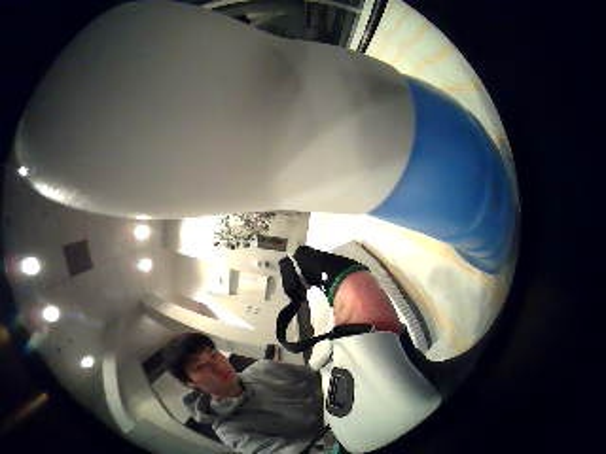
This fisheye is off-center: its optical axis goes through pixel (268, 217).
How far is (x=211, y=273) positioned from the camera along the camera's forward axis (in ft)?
12.723

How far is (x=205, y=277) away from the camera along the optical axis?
387.6cm

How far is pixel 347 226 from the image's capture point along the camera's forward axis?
0.413 m

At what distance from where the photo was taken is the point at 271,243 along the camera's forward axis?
386.7 cm

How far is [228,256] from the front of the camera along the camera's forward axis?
389.3 centimetres

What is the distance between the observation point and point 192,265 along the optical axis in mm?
3871

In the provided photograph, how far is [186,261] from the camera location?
3866 millimetres

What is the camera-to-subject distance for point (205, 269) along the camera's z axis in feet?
12.727

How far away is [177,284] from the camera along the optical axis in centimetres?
383.9
